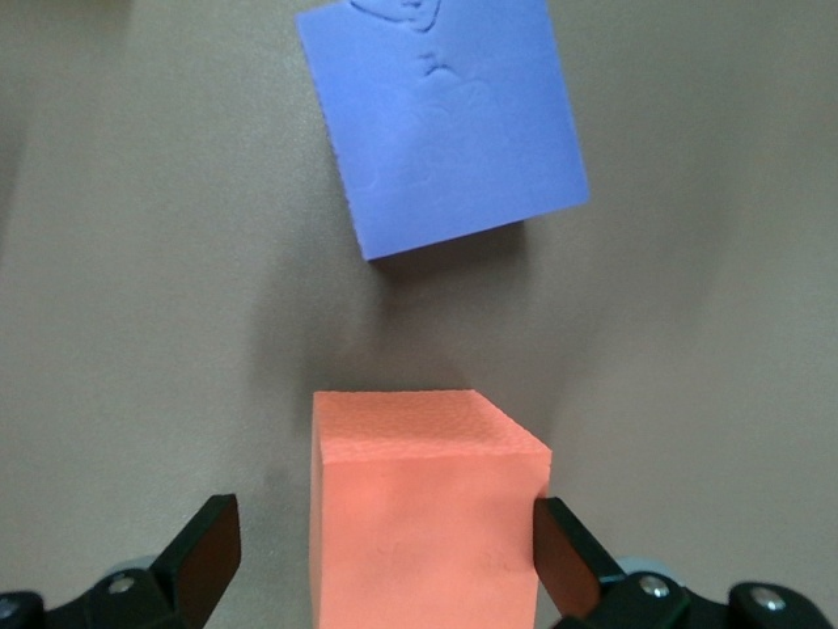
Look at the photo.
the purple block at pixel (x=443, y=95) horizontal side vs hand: right
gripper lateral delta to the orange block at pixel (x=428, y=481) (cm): right 1.2
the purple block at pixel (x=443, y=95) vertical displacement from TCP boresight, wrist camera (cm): up 11.7
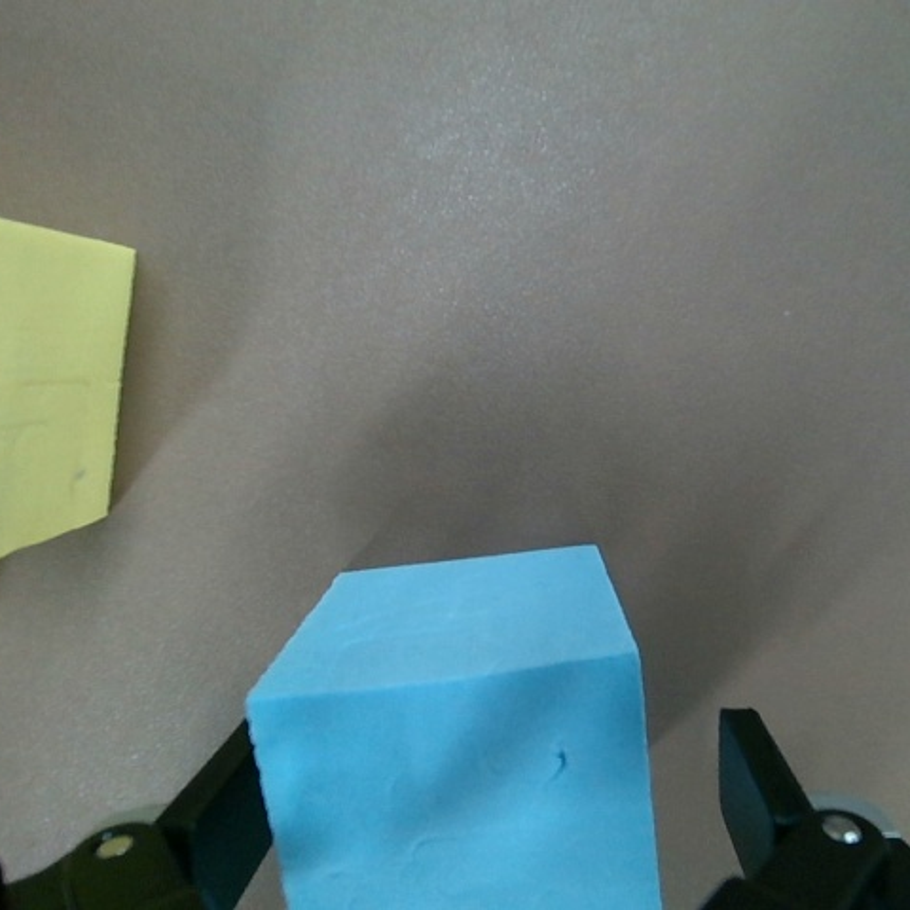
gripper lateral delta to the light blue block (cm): left 0.5
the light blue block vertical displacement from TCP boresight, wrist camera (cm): up 2.8
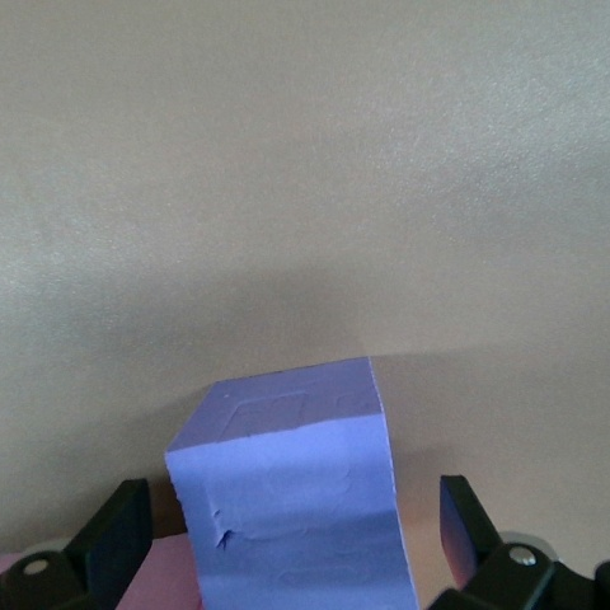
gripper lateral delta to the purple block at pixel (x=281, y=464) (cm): left 0.2
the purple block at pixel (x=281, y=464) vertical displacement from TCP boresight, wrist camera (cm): up 2.1
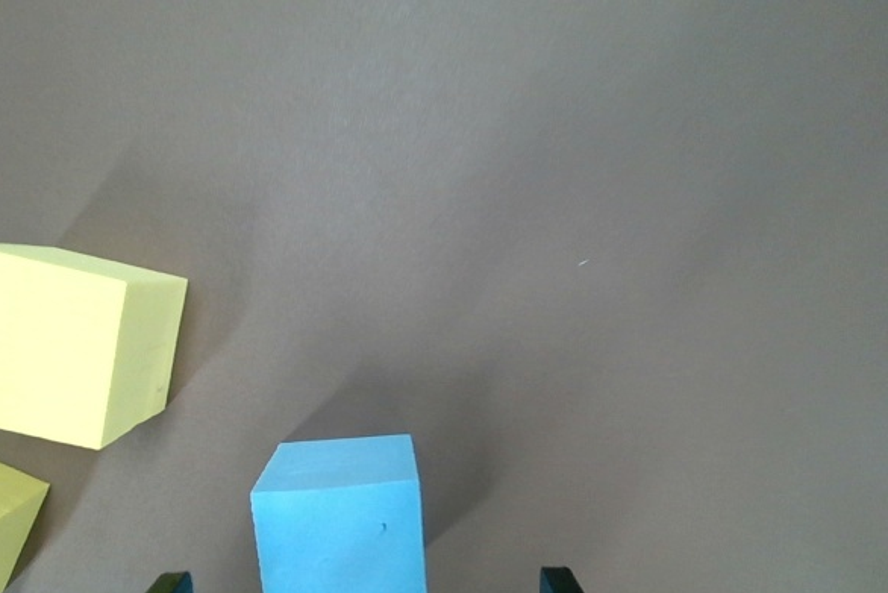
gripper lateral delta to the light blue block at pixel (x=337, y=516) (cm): left 1.4
